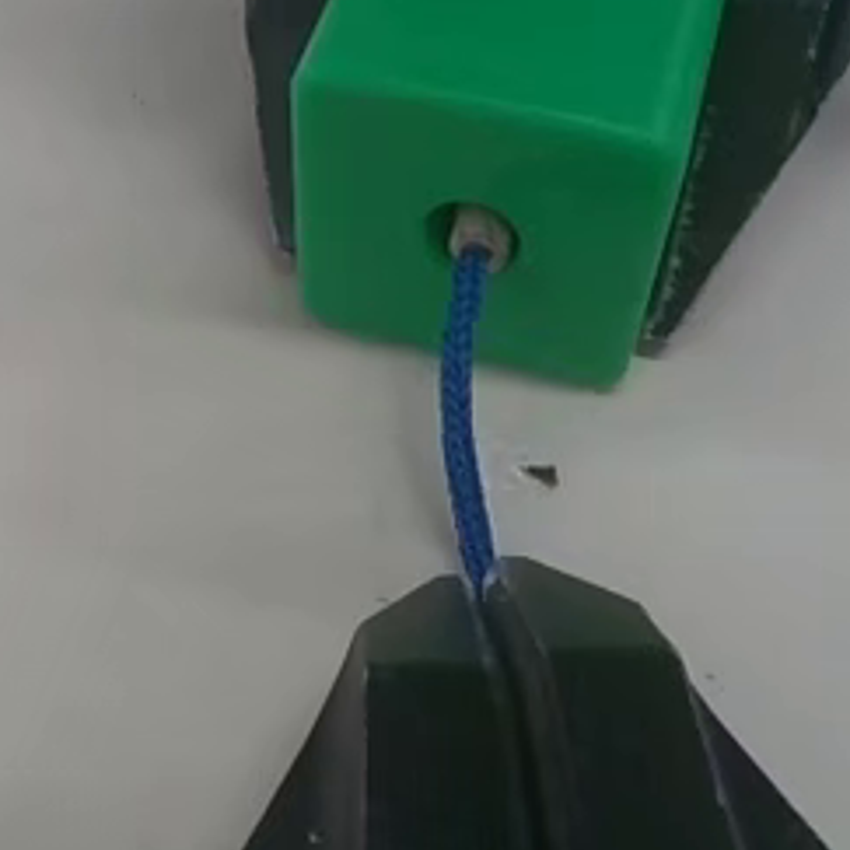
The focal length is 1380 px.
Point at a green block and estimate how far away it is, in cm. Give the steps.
Location: (519, 26)
Opposite edges: (302, 62), (687, 150)
Span in pixels = √((687 − 302)² + (150 − 62)²) = 395 px
True span ≈ 2.9 cm
Depth = focal length × true span / span in pixels = 1380 × 2.9 / 395 = 10.1 cm
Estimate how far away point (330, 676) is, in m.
0.105
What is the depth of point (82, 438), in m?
0.118
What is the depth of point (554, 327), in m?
0.115
